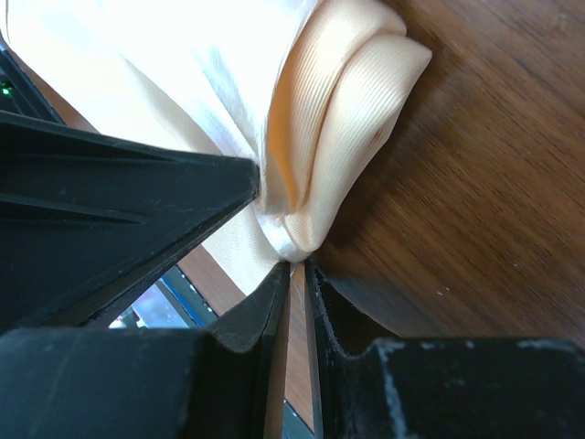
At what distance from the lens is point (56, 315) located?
0.089 metres

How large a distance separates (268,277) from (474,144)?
0.075 metres

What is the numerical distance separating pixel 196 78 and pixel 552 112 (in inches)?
4.46

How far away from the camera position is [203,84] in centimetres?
13.1

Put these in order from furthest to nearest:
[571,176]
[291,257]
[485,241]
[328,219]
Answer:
[291,257] → [328,219] → [485,241] → [571,176]

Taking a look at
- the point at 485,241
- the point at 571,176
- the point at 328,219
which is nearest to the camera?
the point at 571,176

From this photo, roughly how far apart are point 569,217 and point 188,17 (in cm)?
11.5

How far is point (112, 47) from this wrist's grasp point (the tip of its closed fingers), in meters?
0.133

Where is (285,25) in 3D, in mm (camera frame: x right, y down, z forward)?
(-3, -46, 82)

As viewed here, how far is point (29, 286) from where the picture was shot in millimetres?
94

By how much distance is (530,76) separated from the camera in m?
0.062

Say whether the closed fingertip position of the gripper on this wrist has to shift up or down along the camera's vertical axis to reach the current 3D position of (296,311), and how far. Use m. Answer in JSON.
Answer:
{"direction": "down", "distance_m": 0.027}

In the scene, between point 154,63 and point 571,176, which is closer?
point 571,176

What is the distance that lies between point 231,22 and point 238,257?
0.356 ft

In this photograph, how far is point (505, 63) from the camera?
6.4 centimetres

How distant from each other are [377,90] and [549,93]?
0.101 ft

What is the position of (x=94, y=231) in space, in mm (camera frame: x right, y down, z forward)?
(-58, 2, 101)

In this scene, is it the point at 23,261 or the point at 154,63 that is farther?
the point at 154,63

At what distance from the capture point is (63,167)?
106 mm

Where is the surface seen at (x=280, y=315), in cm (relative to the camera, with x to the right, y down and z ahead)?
(-0.5, 2.4, 9.7)

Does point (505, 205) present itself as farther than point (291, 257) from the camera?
No

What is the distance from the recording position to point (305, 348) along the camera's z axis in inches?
8.14

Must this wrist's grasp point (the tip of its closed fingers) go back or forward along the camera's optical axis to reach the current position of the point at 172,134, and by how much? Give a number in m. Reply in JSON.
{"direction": "forward", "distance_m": 0.022}

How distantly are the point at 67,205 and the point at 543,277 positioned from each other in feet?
0.401

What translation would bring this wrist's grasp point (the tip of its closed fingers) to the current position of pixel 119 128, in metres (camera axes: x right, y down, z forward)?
(-0.102, -0.073, 0.055)

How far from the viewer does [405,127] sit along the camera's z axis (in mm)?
85

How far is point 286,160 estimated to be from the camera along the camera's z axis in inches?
4.09
